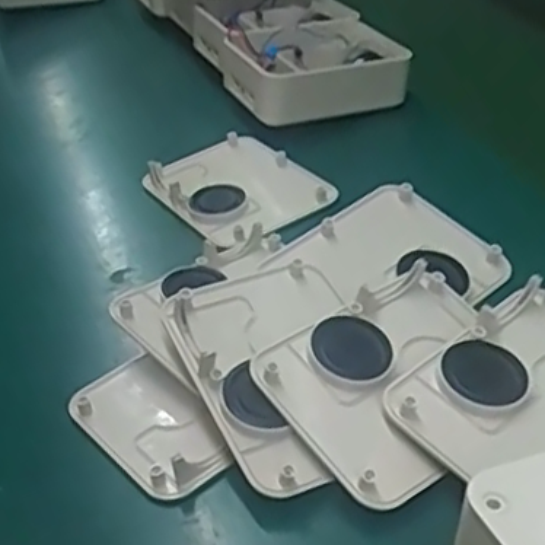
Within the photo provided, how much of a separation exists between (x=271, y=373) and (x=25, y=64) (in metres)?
0.585

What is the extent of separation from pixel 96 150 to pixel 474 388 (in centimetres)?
40.4

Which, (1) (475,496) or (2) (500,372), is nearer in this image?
(1) (475,496)

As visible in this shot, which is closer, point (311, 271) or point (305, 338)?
point (305, 338)

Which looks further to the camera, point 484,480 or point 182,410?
point 182,410

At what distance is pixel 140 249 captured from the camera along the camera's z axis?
1.853ft

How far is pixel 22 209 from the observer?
0.628m

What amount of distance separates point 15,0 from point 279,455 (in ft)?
2.477

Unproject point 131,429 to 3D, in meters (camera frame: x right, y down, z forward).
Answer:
(-0.072, 0.080, 0.424)

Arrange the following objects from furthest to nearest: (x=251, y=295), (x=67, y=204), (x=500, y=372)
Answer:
(x=67, y=204) > (x=251, y=295) > (x=500, y=372)

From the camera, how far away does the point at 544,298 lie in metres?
0.446

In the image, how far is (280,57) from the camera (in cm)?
67.6

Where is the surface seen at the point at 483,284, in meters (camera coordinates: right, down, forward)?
(0.117, 0.007, 0.489)

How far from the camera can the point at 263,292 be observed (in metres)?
0.457

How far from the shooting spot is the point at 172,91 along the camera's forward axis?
0.739 meters

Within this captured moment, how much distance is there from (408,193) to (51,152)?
30.5 centimetres

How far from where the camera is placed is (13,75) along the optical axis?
0.844 metres

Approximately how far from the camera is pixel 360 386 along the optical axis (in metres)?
0.405

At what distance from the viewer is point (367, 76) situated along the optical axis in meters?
0.662

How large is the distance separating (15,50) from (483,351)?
2.194 ft

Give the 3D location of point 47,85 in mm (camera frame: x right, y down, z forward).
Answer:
(-218, -181, 811)

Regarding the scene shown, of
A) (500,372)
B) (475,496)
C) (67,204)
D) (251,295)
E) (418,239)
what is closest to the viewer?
(475,496)

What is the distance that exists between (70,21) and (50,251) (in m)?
0.484
